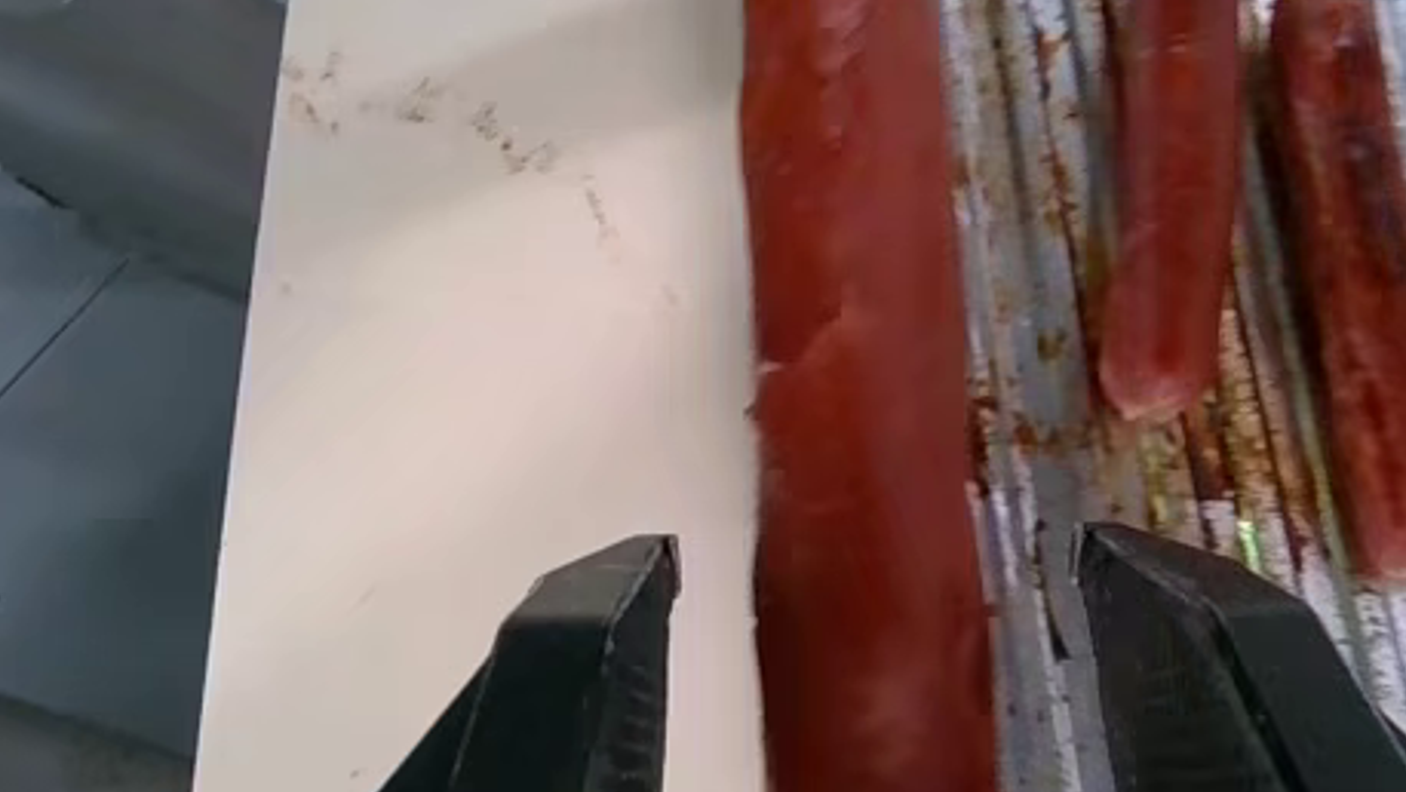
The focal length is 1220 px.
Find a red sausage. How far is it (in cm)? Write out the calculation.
Pixel: (1180, 56)
Edge pixels: (1120, 123), (1239, 130)
Size in pixels = √((1239 - 1120)² + (130 - 123)²) = 119 px
True size ≈ 1.8 cm
Depth = focal length × true size / size in pixels = 1220 × 1.8 / 119 = 18.5 cm
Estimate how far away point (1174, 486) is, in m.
0.187
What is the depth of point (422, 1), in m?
0.193
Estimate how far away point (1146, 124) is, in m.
0.186
